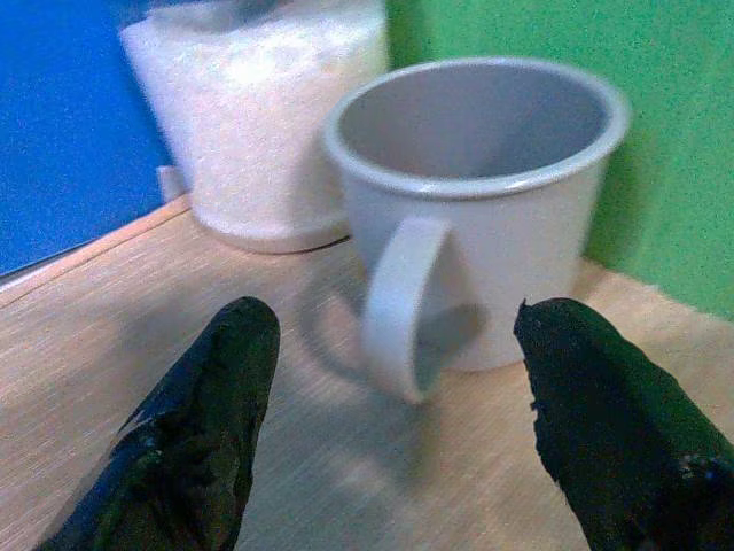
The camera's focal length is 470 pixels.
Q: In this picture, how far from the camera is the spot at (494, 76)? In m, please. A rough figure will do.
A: 0.17 m.
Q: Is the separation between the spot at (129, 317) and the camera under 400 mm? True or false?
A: True.
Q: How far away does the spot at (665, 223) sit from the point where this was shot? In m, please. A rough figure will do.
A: 0.16 m.
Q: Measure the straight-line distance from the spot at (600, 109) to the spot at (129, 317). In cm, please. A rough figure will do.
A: 20 cm.
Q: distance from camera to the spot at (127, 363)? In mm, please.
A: 190 mm.
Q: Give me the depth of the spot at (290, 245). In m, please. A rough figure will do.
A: 0.22 m.
